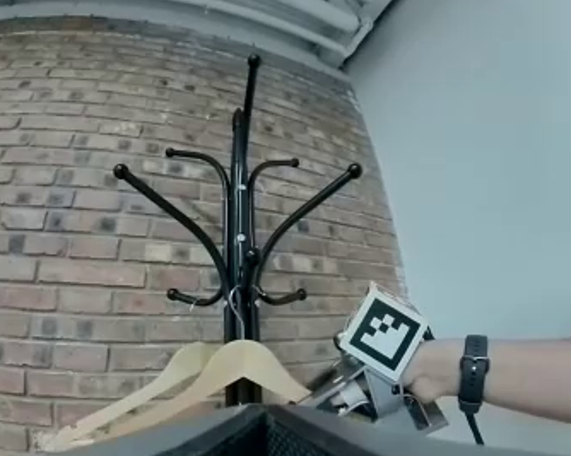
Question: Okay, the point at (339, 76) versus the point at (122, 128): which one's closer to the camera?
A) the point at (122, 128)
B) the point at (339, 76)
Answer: A

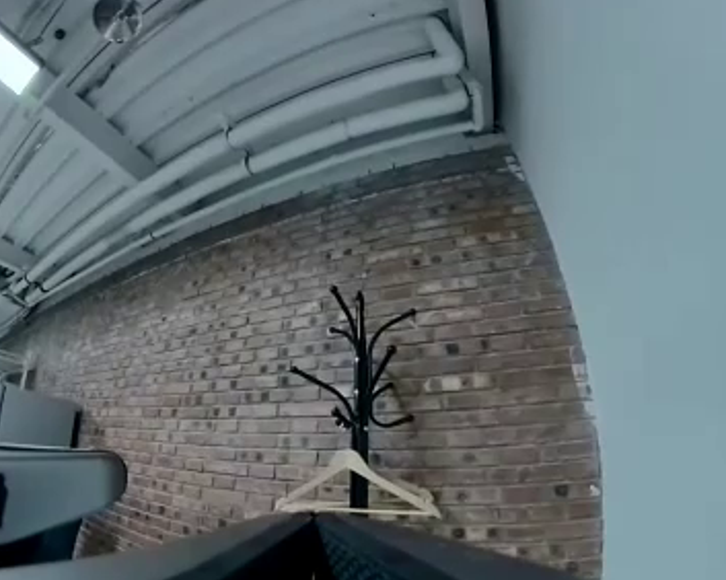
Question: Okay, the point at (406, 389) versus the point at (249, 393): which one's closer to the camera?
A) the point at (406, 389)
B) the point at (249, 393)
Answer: A

